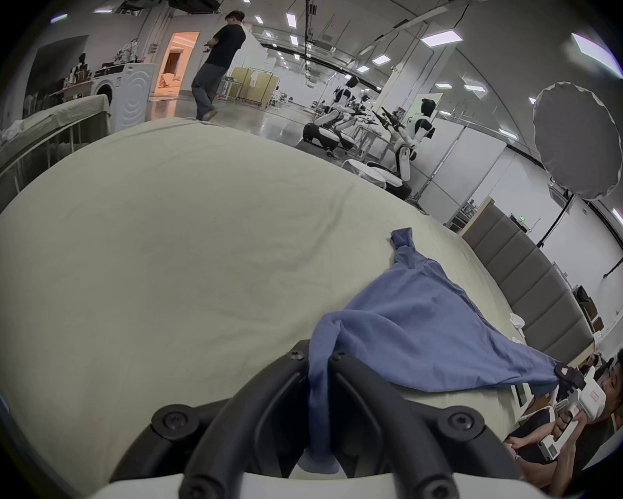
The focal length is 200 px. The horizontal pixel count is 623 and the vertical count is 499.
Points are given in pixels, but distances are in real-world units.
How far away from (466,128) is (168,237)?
394.4cm

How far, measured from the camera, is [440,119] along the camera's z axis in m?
2.805

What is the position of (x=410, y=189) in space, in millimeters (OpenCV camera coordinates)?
(1339, -836, 2387)

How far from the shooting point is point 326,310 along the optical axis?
10.33 inches

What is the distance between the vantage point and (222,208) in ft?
1.103

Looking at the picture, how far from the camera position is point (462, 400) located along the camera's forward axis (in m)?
0.184

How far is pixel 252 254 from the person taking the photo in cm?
28.6

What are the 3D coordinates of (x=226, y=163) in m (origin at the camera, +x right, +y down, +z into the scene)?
(-0.236, -0.237, 0.480)

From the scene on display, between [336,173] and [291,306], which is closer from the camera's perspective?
[291,306]

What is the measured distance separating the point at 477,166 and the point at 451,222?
95.4cm

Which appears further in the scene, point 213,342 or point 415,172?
point 415,172

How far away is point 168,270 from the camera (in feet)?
0.679

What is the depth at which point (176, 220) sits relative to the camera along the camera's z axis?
270 millimetres

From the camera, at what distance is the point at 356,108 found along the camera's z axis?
3.186m

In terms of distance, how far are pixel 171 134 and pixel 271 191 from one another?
1.694 feet

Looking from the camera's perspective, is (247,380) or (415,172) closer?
(247,380)

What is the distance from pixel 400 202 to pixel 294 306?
922 mm

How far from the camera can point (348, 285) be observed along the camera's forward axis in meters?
0.318

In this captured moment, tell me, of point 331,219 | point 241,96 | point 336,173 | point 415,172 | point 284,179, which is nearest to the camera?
point 331,219

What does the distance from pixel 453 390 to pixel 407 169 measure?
2.715 metres

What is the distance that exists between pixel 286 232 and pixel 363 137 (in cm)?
436.2

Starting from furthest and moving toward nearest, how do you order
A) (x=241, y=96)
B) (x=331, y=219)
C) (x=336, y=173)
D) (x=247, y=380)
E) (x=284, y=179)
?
(x=241, y=96) > (x=336, y=173) > (x=284, y=179) > (x=331, y=219) > (x=247, y=380)

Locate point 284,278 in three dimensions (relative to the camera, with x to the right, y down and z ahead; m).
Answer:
(-0.039, 0.041, 0.276)
